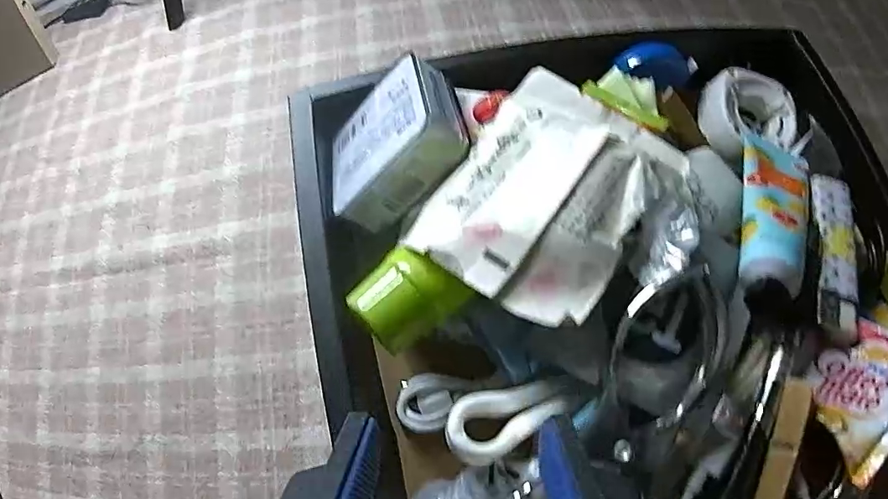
Where in the image can you see the black box? Write "N/A" for anything that's not in the picture.
(310,205)
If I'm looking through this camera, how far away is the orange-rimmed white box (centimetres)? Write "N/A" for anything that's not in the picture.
N/A
Locate the grey tin with one point. Write "N/A" for anything that's not in the picture.
(394,146)
Find a green case. Give the pixel, then the depth in centimetres. Write "N/A" for anything that's not in the picture.
(407,297), 15.9 centimetres
